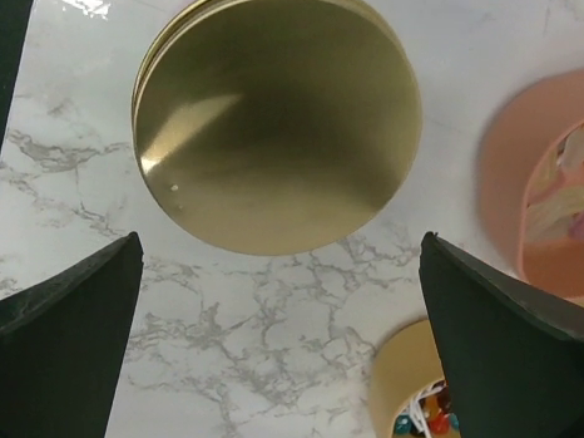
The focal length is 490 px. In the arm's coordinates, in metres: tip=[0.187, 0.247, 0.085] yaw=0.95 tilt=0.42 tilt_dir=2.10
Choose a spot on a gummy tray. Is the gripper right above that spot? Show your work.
Gummy tray: pixel (577, 270)
Going straight down, the gripper lands at: (275, 233)
Gap right in the picture ≈ 0.159 m
Gap up in the picture ≈ -0.067 m
Picture right, in the arm's axes = (cos(yaw), sin(yaw)) = (cos(0.95), sin(0.95)) = (0.582, 0.813)
Picture up, in the arm's axes = (-sin(yaw), cos(yaw)) = (-0.813, 0.582)
Move = gap right × picture right + gap up × picture up = 0.159 × (0.582, 0.813) + (-0.067) × (-0.813, 0.582) = (0.147, 0.090) m
New position = tip + move = (0.187, 0.247) + (0.147, 0.090) = (0.334, 0.337) m
Length of the move = √(0.147² + 0.090²) = 0.172 m
Lined up (within 0.02 m)? 0.172 ≥ 0.02, so no
